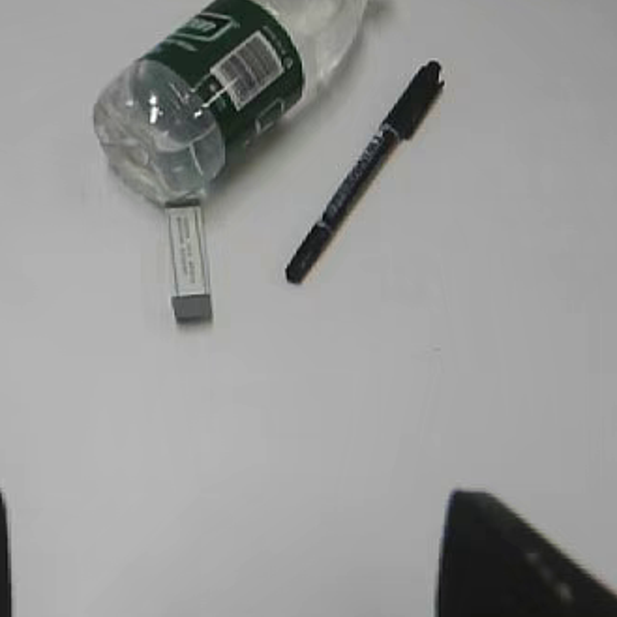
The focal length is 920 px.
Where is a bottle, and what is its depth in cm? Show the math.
Location: (265, 47)
Endpoints: (210, 5), (302, 104)
Size in pixels = √((302 − 210)² + (104 − 5)²) = 135 px
Real size ≈ 5.6 cm
Depth = focal length × real size / size in pixels = 920 × 5.6 / 135 = 38.2 cm
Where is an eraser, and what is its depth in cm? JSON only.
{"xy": [186, 222], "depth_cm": 38.7}
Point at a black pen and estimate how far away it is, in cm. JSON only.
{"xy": [422, 90], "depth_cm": 41.8}
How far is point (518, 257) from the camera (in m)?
0.385
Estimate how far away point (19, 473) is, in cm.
33.9
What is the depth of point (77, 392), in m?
0.355
